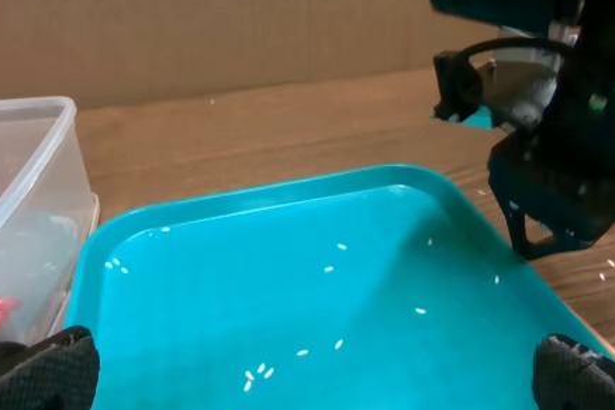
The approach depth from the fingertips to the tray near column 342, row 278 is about 19 cm.
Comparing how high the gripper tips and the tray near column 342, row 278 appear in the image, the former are lower.
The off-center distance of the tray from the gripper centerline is 2 cm right.
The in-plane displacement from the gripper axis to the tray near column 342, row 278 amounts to 2 cm right and 13 cm down.
